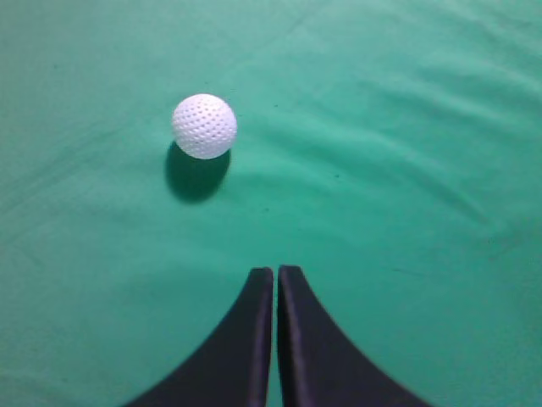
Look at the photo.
### Let me know the depth of the white dimpled ball. Reply in plain English.
The photo places the white dimpled ball at a depth of 24.2 cm.

### The white dimpled ball — how wide is it in reality? Reply in plain English.
To grasp the white dimpled ball, the gripper must open about 3.7 cm.

